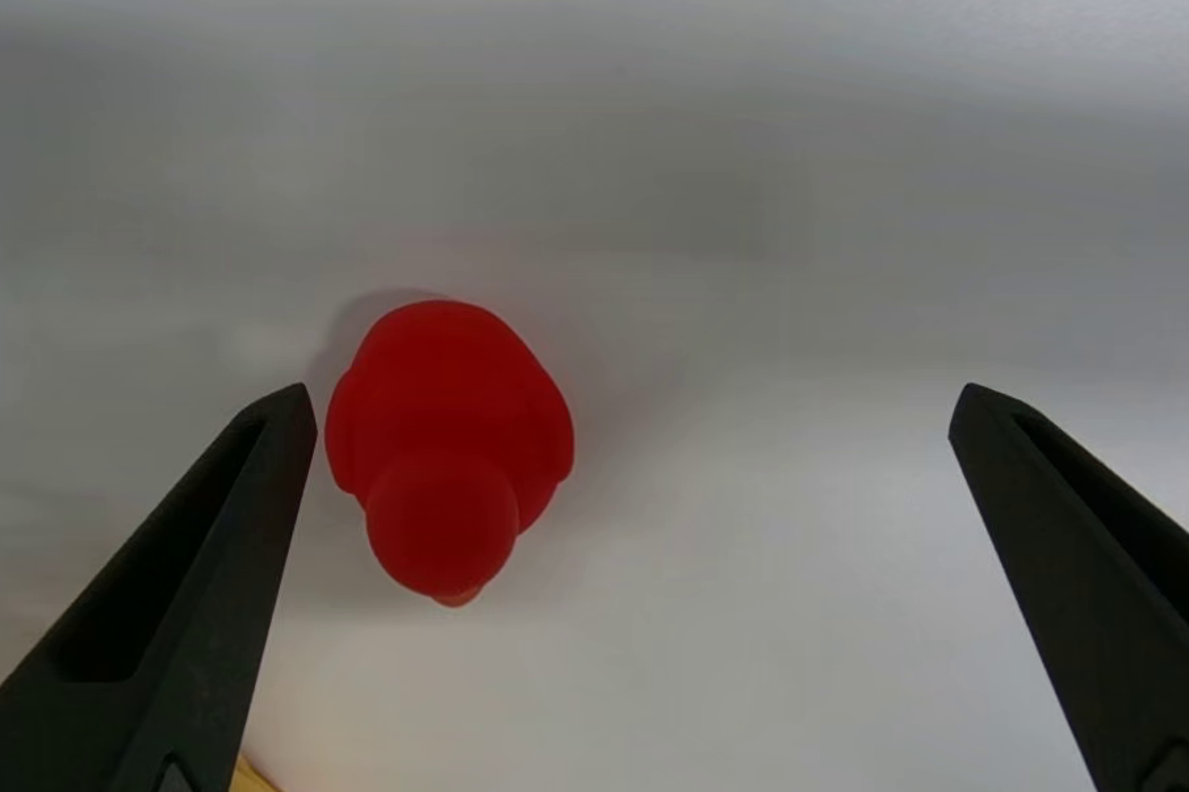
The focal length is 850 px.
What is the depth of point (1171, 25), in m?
0.150
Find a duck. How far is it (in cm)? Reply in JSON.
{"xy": [448, 441], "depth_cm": 14.9}
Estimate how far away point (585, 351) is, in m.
0.171
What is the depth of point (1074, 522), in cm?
9.2
